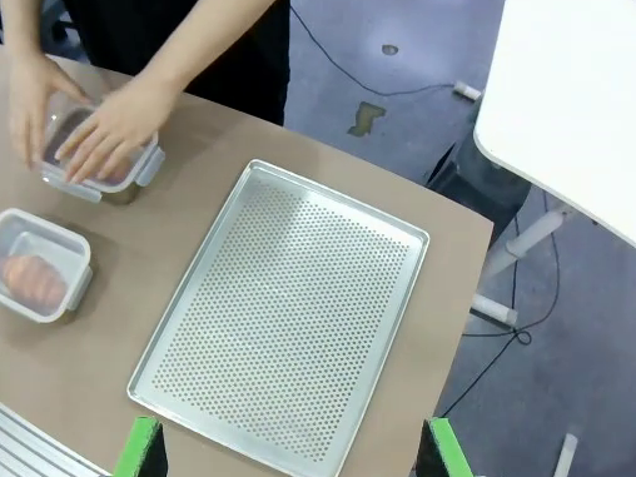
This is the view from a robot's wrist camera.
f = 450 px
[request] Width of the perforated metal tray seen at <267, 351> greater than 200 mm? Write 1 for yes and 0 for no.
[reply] 1
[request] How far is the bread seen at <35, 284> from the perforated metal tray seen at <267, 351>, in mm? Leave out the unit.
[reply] 353
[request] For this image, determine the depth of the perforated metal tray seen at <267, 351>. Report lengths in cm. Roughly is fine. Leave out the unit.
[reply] 62
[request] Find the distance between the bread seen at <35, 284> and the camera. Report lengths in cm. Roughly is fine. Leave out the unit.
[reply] 59
